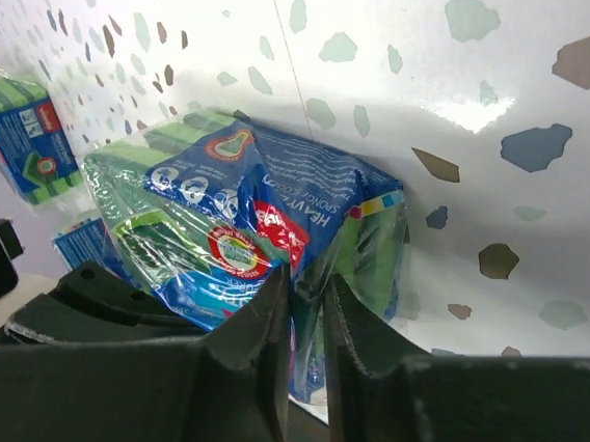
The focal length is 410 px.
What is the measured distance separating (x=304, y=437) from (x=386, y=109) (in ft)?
1.010

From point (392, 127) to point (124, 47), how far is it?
19.4 centimetres

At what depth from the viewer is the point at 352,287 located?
144 mm

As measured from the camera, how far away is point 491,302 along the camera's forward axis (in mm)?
142

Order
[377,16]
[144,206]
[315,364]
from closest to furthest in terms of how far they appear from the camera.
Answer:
[377,16], [315,364], [144,206]

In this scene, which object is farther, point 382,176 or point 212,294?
point 212,294

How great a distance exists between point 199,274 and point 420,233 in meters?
0.087

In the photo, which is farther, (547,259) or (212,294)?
(212,294)

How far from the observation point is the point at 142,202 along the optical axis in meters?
0.165

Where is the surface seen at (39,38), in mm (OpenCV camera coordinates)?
(-219, -157, 359)

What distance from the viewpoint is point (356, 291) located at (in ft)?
0.479

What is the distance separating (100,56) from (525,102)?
0.278m

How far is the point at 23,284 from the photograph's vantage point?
23.2 centimetres

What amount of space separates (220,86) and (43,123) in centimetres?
32.2

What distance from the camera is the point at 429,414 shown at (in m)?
0.030

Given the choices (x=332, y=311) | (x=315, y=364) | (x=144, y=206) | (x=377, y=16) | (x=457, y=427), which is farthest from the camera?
(x=144, y=206)

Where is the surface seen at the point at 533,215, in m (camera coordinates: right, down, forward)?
(0.070, -0.002, 0.116)

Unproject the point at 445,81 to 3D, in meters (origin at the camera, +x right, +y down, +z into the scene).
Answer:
(0.044, -0.041, 0.118)

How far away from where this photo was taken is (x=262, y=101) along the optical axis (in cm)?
18.2

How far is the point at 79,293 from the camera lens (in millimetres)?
213

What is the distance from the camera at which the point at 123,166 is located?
0.168 meters

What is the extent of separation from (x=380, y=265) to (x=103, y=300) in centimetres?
14.7

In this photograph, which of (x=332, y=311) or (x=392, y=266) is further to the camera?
(x=392, y=266)
